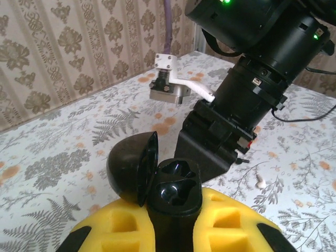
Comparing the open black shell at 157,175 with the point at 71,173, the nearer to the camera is the open black shell at 157,175.
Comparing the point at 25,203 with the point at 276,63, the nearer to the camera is the point at 276,63.
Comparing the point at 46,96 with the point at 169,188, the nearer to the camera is the point at 169,188.
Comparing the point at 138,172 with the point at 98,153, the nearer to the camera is the point at 138,172.
